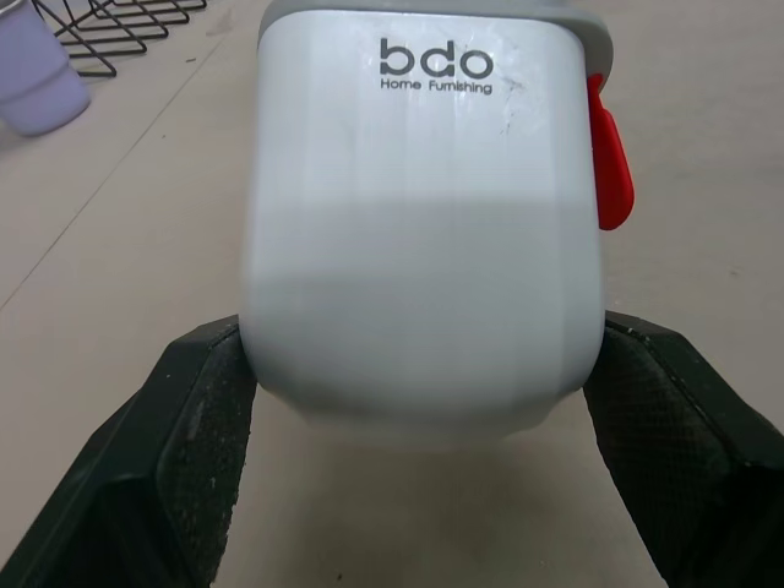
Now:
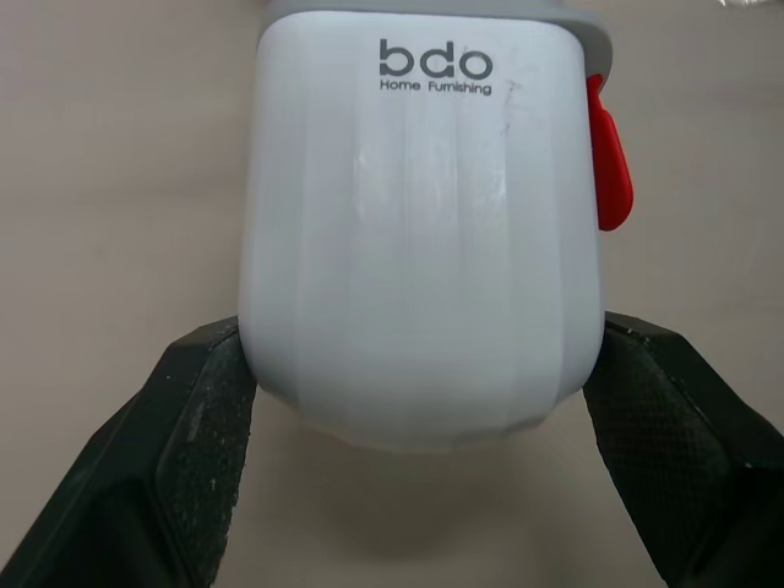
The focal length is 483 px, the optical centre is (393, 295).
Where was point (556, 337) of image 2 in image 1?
moved
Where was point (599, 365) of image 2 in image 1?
on the gripper
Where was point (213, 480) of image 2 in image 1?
on the gripper
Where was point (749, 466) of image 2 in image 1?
on the gripper
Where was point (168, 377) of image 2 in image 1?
on the gripper
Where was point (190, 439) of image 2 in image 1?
on the gripper
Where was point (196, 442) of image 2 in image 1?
on the gripper
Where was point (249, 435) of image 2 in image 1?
on the gripper
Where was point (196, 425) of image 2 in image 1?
on the gripper
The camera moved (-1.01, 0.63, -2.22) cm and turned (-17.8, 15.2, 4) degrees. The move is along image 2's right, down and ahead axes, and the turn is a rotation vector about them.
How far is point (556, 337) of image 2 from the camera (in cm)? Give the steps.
In image 1: it moved, so can't triangulate
Depth ≈ 7.2 cm
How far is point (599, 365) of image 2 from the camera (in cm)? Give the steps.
In image 1: it moves with the camera, so can't triangulate
Depth ≈ 8.7 cm
